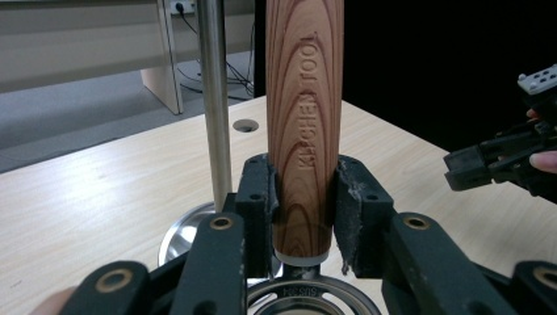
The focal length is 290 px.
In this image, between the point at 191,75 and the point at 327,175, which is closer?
the point at 327,175

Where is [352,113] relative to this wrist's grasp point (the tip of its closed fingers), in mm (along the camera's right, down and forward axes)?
(155, -106, 519)

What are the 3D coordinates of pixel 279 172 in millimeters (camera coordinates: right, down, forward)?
(0, 5, 97)

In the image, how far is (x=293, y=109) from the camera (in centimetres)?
9.0

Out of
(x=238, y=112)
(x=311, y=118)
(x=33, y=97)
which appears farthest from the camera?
(x=33, y=97)

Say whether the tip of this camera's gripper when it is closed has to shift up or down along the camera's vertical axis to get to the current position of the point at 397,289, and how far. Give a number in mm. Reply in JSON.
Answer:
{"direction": "down", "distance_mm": 25}

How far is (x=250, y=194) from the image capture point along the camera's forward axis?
0.080 m

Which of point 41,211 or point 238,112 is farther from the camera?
point 238,112

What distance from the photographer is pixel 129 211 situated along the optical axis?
358 millimetres

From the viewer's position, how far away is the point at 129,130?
5.559 ft

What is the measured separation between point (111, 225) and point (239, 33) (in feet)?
5.523

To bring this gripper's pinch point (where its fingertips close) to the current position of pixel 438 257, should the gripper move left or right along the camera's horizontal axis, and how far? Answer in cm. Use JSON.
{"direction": "right", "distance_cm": 2.4}

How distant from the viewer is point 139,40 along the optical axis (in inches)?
58.14

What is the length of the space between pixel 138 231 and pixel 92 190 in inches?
4.12

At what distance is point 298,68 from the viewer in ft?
0.286

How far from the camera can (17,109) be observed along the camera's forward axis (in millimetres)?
1764

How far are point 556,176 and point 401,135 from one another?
1.049 feet

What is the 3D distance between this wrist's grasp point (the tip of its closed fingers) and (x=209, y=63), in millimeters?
125

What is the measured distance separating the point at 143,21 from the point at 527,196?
165.2 cm

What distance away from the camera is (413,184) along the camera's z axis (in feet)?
1.487

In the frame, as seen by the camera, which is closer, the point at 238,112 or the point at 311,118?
the point at 311,118

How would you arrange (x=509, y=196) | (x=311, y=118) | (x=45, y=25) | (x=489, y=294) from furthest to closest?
1. (x=45, y=25)
2. (x=509, y=196)
3. (x=311, y=118)
4. (x=489, y=294)

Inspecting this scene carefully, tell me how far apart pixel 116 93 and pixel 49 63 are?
0.764m

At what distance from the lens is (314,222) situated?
0.100 meters

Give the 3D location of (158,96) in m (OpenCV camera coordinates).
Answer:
(-0.835, -0.426, 1.973)

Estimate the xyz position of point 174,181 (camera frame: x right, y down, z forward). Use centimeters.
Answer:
(-15.0, 3.4, 40.8)

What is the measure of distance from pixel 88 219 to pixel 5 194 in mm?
124
